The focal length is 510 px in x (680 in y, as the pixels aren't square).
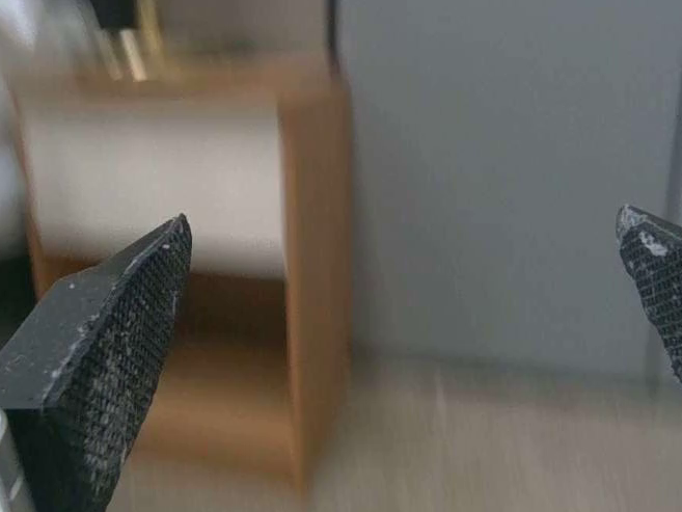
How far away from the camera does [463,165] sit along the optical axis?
77.0 cm

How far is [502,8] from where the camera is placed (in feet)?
2.157

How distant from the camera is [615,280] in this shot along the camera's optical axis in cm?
78.5

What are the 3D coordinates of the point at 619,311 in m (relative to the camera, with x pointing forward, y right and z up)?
(0.801, 0.450, -0.067)

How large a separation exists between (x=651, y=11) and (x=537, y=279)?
340mm

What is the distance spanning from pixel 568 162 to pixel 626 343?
0.265m

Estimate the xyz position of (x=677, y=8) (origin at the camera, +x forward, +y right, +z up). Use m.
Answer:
(0.602, 0.424, 0.233)

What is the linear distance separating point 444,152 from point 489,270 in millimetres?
174

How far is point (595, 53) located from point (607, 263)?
0.260 metres

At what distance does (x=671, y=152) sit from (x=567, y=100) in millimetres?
155

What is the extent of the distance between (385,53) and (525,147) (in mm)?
233

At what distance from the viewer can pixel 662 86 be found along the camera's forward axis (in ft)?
2.115

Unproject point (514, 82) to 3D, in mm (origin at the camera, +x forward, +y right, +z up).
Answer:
(696, 246, 185)

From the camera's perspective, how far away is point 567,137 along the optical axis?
710mm

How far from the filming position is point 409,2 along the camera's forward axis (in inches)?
27.08

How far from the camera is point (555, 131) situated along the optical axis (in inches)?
27.93

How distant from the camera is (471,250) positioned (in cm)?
82.3

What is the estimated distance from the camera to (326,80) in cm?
69.2
